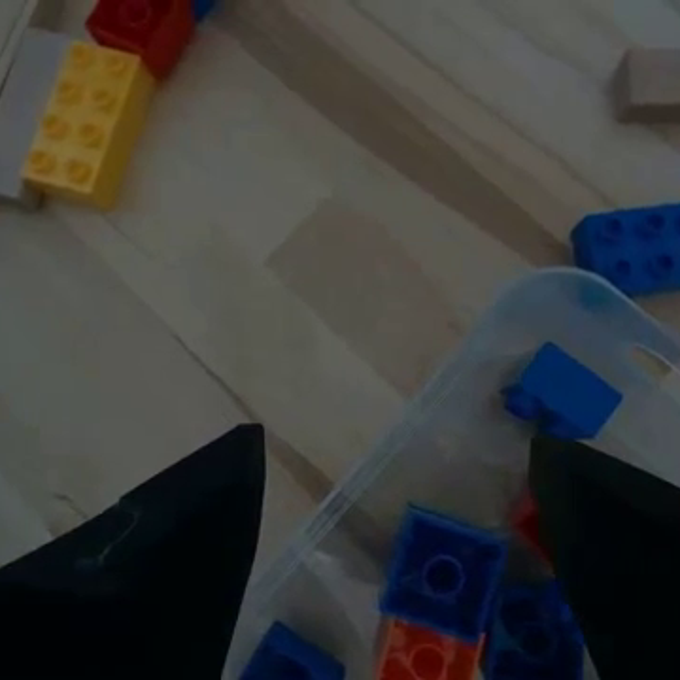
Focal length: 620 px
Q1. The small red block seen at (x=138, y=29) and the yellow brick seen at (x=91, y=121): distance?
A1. Approximately 1.7 inches

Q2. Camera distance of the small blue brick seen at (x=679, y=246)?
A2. Approximately 9.2 inches

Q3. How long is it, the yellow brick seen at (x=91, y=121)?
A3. Approximately 2.6 inches

